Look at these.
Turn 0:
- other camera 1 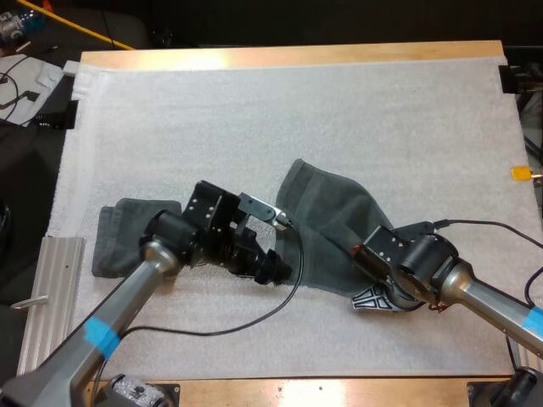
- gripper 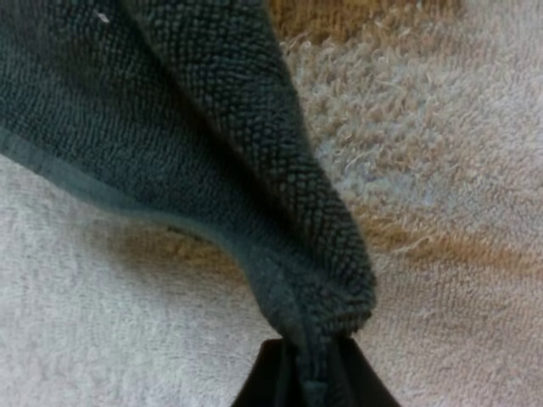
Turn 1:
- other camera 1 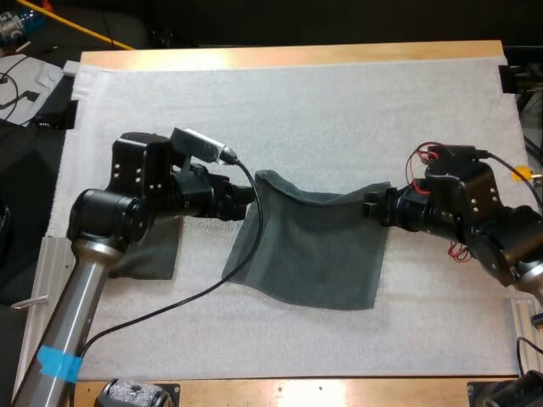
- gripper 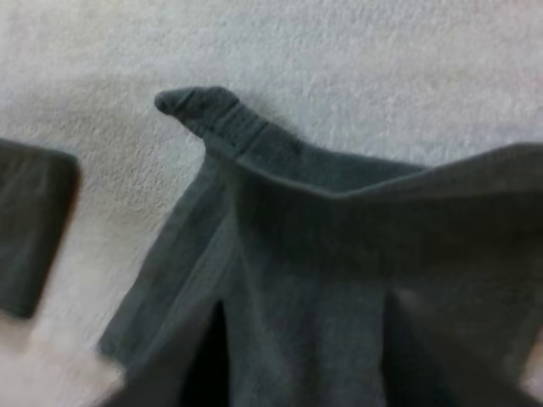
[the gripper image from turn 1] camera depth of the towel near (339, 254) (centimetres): 28.2
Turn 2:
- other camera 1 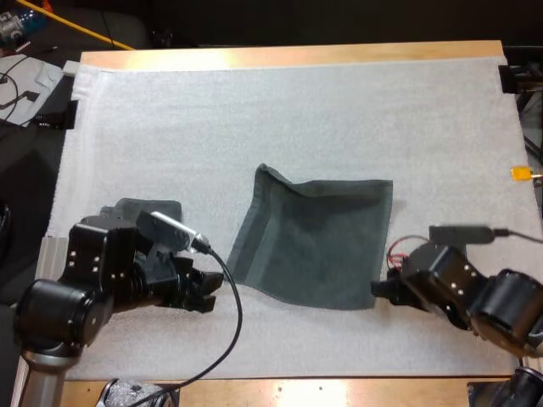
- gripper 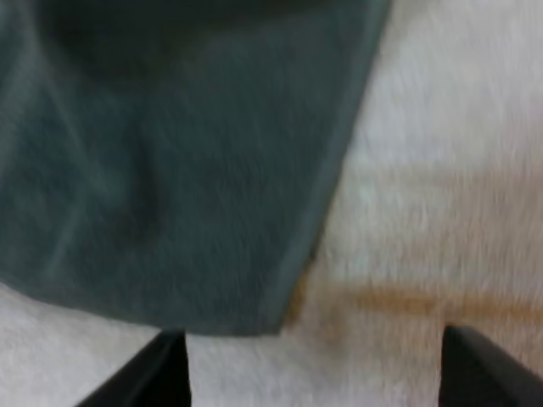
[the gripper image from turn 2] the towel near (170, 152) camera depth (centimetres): 32.5
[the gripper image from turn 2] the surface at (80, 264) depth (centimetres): 32.5
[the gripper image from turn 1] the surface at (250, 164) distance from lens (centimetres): 32.6
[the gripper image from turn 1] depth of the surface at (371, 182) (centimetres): 27.4
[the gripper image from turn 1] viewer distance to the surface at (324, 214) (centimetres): 28.8
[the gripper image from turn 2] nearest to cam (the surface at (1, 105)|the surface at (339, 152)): surface at (339, 152)
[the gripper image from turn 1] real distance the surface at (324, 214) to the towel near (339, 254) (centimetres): 2.4
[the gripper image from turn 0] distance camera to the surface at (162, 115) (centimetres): 17.2
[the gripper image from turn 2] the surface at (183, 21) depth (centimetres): 33.5
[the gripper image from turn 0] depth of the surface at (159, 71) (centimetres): 16.8
